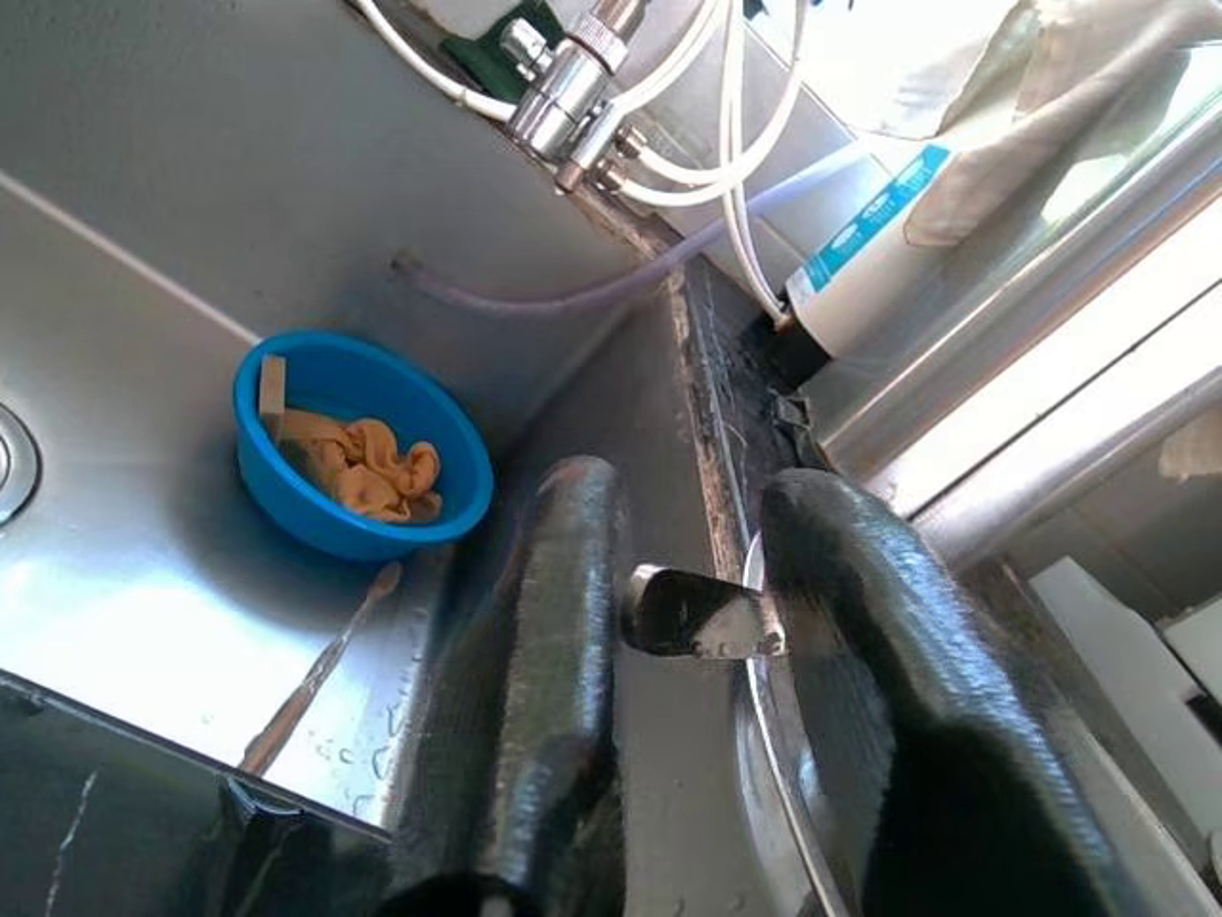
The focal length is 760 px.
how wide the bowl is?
15.4 centimetres

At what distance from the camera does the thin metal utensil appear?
34.8 centimetres

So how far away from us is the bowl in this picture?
49.5 centimetres

